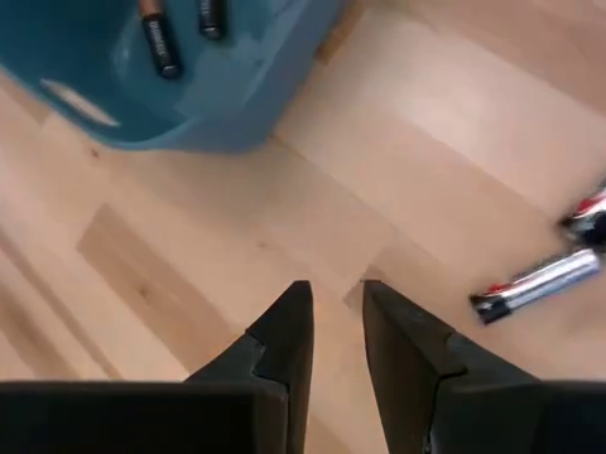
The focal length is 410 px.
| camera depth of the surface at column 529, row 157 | 17.8 cm. |
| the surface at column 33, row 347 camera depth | 27.0 cm. |
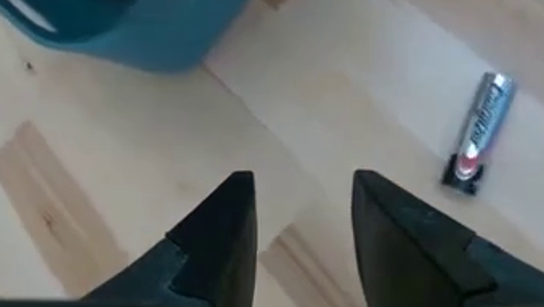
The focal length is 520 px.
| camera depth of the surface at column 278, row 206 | 24.0 cm. |
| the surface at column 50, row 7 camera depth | 26.9 cm. |
